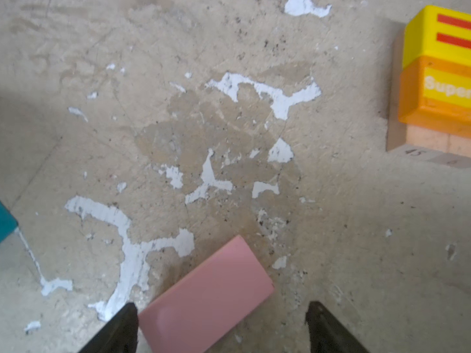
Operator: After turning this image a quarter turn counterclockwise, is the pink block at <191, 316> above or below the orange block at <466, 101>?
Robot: below
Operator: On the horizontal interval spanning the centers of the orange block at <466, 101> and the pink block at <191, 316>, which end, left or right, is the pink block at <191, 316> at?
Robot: left
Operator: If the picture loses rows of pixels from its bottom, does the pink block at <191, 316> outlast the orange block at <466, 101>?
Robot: no
